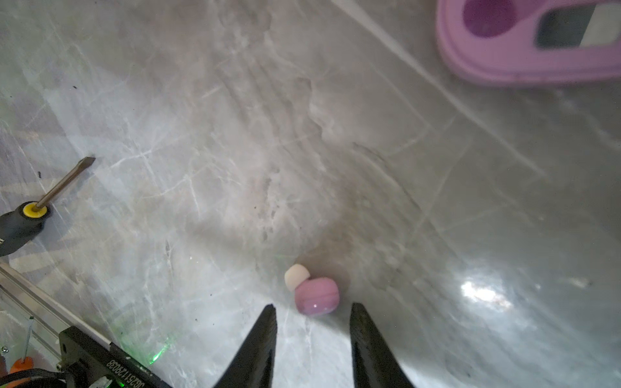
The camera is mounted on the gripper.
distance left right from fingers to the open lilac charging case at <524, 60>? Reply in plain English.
The left/right displacement of the open lilac charging case at <524, 60> relative to the tool tip is 6 cm right.
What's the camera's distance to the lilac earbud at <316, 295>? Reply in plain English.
The estimated depth of the lilac earbud at <316, 295> from the camera is 10 cm.
